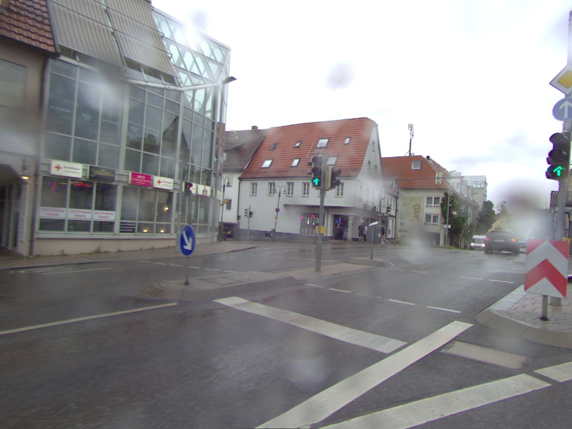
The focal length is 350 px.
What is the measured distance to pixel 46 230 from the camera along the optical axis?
1140 cm

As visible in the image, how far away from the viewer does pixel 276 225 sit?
1399 inches

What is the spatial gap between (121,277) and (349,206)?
2240 cm

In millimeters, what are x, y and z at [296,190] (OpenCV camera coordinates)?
(1072, -2230, 34623)

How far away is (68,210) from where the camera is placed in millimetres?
11885

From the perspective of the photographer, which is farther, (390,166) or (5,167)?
(390,166)

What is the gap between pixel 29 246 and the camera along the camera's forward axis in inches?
424

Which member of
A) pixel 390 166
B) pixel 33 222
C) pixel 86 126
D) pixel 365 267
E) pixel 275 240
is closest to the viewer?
pixel 365 267

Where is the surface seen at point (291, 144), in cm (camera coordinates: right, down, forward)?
(60, -726, 3827)

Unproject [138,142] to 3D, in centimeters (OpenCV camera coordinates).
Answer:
(-580, -271, 1375)

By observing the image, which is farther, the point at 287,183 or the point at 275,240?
the point at 287,183

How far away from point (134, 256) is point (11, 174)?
490 cm

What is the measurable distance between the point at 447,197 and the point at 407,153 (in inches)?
389

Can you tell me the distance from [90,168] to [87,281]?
3826 millimetres

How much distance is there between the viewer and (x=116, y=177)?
1293 centimetres

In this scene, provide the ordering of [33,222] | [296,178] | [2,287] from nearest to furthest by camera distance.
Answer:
[33,222] → [2,287] → [296,178]

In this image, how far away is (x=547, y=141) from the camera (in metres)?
5.69

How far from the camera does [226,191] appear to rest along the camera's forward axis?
38953 millimetres

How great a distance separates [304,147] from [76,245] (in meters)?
27.9

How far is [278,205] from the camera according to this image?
35.5 m

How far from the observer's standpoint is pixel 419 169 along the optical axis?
188ft

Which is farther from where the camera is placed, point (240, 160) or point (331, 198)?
point (240, 160)

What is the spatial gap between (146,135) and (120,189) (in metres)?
2.94
